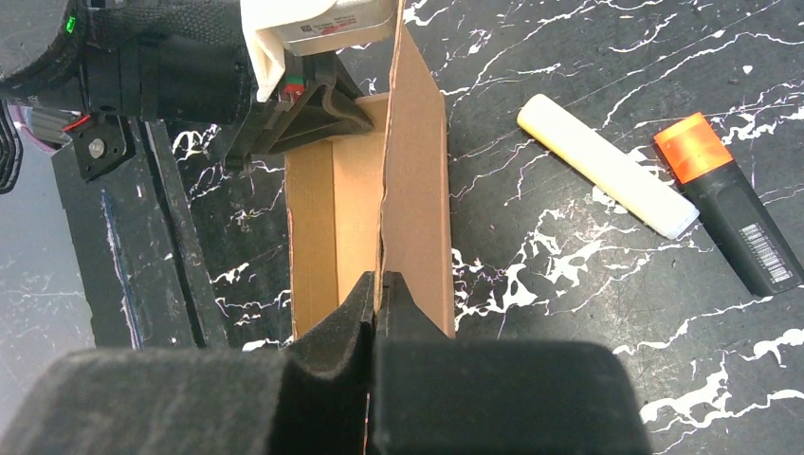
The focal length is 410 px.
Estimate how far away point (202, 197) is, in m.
0.370
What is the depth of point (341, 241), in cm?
29.2
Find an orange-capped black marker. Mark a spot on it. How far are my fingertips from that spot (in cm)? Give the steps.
Where the fingertips would meet: pixel (380, 280), depth ≈ 14.9 cm
Orange-capped black marker: pixel (735, 217), depth ≈ 22.1 cm
Forward = object depth - fingertip depth = 22.1 - 14.9 = 7.2 cm
Right of the fingertips ≈ 18.9 cm
Down from the fingertips ≈ -2.5 cm
Total distance = √(forward² + right² + down²) = √(7.2² + 18.9² + (-2.5)²) = 20.4 cm
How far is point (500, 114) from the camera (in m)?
0.282
